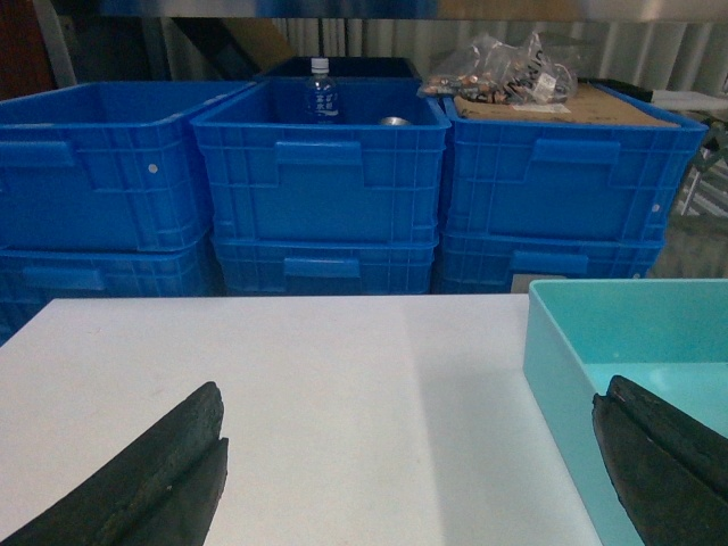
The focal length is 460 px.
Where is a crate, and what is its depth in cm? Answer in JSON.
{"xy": [357, 181], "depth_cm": 57.7}
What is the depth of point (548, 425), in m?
0.410
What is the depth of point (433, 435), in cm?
40.4
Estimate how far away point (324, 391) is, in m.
0.451
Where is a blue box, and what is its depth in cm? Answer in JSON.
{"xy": [521, 179], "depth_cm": 61.0}
